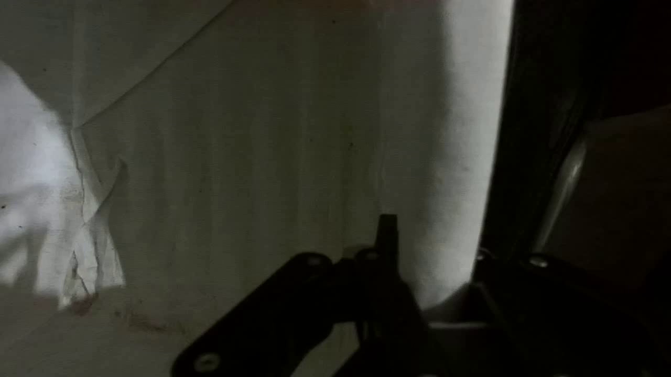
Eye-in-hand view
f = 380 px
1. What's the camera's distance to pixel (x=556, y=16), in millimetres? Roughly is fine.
approximately 277 millimeters
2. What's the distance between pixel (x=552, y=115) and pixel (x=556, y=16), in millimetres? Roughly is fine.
approximately 70 millimeters
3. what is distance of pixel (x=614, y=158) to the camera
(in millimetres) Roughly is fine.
approximately 717 millimeters
